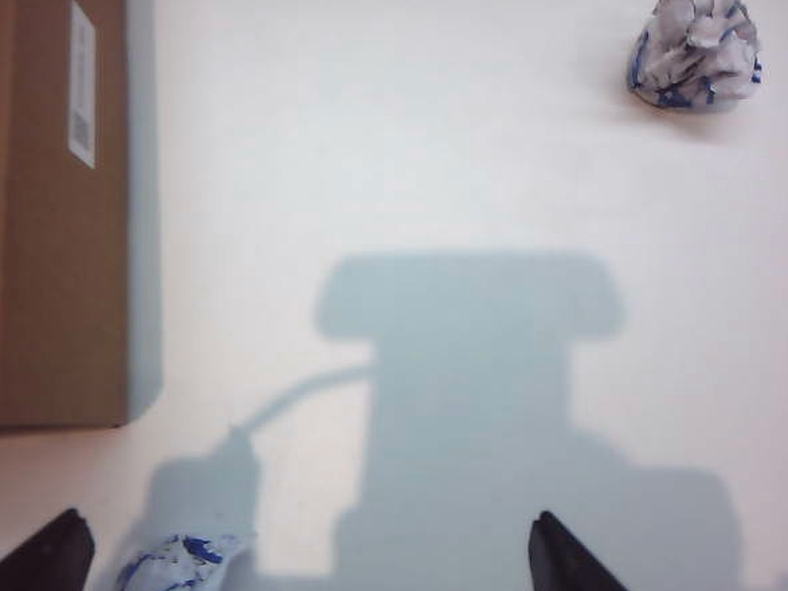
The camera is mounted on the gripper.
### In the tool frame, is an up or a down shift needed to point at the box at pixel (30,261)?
up

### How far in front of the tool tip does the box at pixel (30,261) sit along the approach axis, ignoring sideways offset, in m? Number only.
0.050

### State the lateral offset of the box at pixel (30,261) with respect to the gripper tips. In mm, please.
left 64

